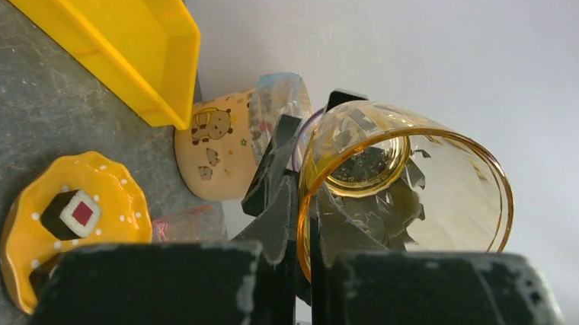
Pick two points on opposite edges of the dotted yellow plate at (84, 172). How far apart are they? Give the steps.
Real size ≈ 17.8 cm
Edge pixels: (0, 262), (134, 181)
Size in pixels = √((134 - 0)² + (262 - 181)²) = 157 px
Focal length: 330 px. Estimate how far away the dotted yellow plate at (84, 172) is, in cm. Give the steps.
Depth = focal length · real size / size in pixels = 330 · 17.8 / 157 = 37.4 cm
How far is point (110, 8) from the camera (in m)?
0.494
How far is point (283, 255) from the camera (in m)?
0.068
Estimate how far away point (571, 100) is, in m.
0.730
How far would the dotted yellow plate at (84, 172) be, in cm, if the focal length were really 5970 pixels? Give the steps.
Depth = focal length · real size / size in pixels = 5970 · 17.8 / 157 = 676.9 cm
